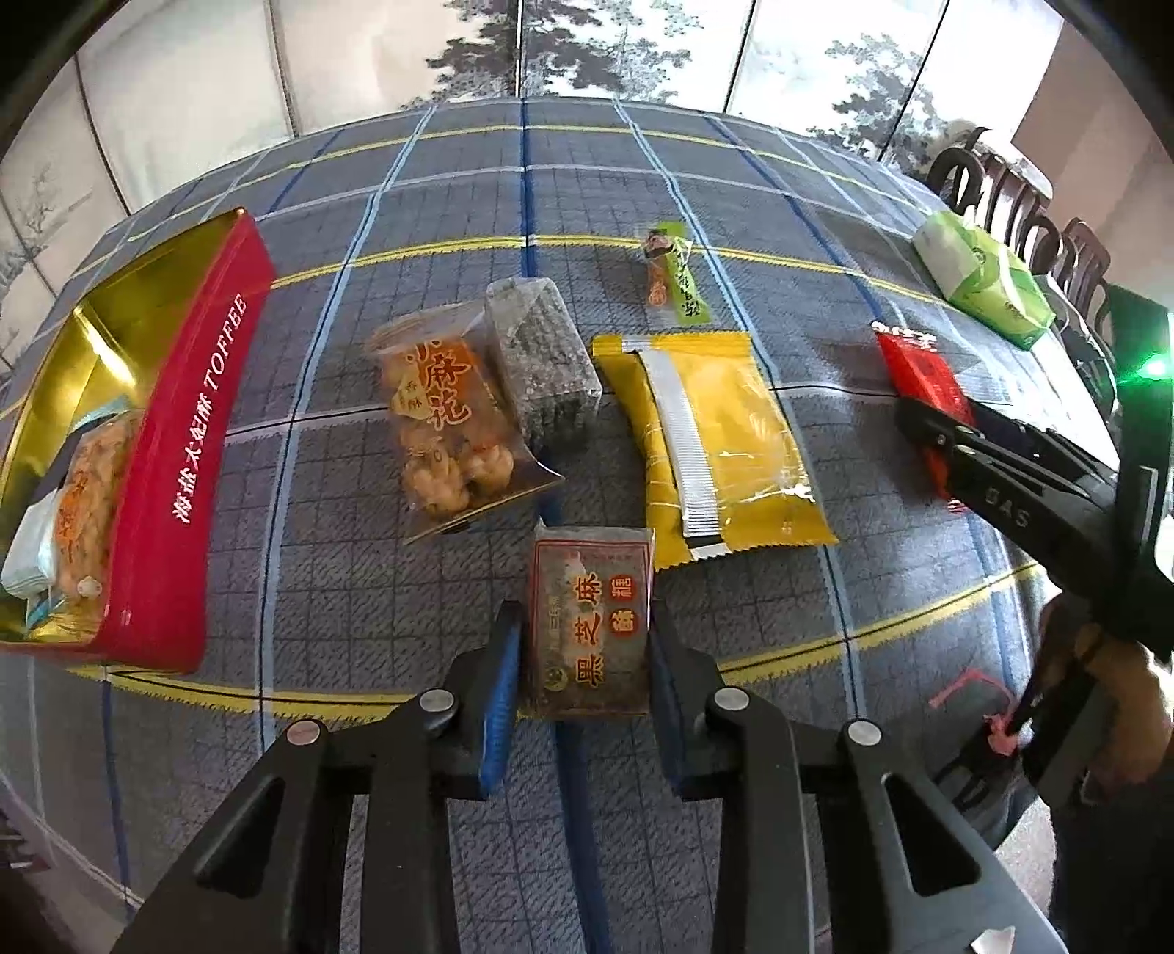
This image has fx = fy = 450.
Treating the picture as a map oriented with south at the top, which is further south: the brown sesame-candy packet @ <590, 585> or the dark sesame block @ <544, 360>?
the dark sesame block
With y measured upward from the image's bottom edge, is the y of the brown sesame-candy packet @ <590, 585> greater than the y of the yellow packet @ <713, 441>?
no
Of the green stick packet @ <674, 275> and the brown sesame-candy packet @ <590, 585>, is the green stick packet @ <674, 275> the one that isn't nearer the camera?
yes
